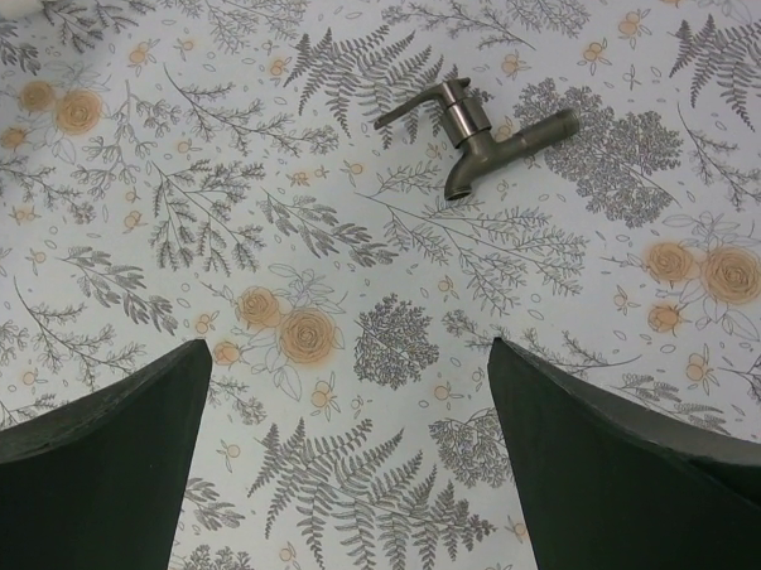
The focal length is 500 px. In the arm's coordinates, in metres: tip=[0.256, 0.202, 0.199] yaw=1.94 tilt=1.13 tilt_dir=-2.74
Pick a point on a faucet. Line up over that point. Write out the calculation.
Faucet: at (467, 126)
Going straight down, the gripper lands at: (372, 388)
Error right in the image ~ 0.069 m
Error up in the image ~ 0.173 m
Image right, in the arm's axes = (cos(yaw), sin(yaw)) = (cos(1.94), sin(1.94)) = (-0.361, 0.933)
Image up, in the arm's axes = (-sin(yaw), cos(yaw)) = (-0.933, -0.361)
Move = error right * image right + error up * image up = 0.069 * (-0.361, 0.933) + 0.173 * (-0.933, -0.361) = (-0.186, 0.002) m
Goal = tip + move = (0.256, 0.202) + (-0.186, 0.002) = (0.070, 0.204) m
Length of the move = sqrt((-0.186)**2 + 0.002**2) = 0.186 m
Lined up already (within 0.02 m)? 0.186 >= 0.02, so no
